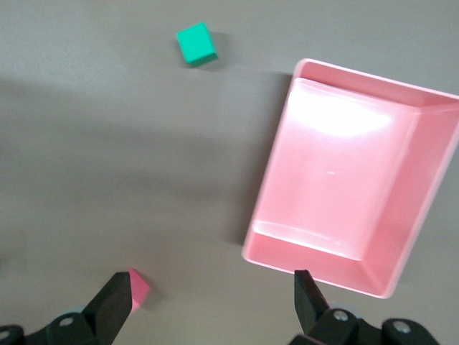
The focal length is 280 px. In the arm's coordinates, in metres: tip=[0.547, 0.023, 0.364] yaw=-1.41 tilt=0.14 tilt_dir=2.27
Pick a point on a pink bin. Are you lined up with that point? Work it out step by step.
Pink bin: pixel (424, 187)
Spot straight below the gripper: (247, 168)
Error right in the image: about 0.274 m
Error up in the image: about -0.014 m
Image right, in the arm's axes = (cos(yaw), sin(yaw)) = (cos(-1.41), sin(-1.41)) = (0.160, -0.987)
Image up, in the arm's axes = (-sin(yaw), cos(yaw)) = (0.987, 0.160)
Move = error right * image right + error up * image up = 0.274 * (0.160, -0.987) + (-0.014) * (0.987, 0.160) = (0.030, -0.273) m
Target = tip + move = (0.547, 0.023) + (0.030, -0.273) = (0.577, -0.250) m
Distance to move = sqrt(0.030^2 + (-0.273)^2) = 0.275 m
Lined up (within 0.02 m)? 0.275 >= 0.02, so no
